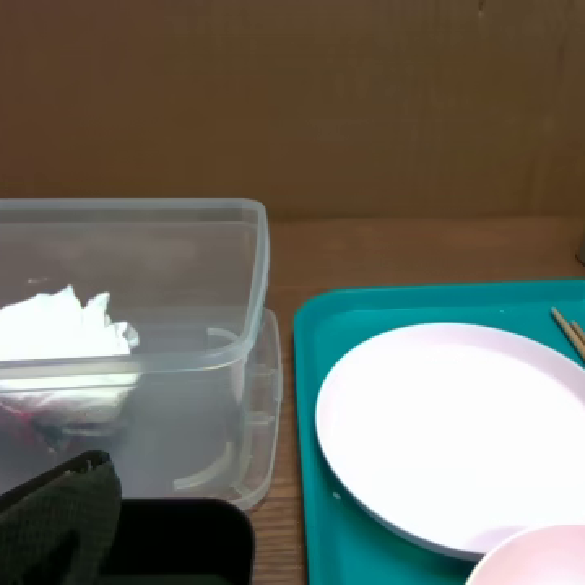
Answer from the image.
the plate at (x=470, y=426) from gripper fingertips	24.8 cm
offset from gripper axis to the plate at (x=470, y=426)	right by 6.1 cm, down by 14.8 cm
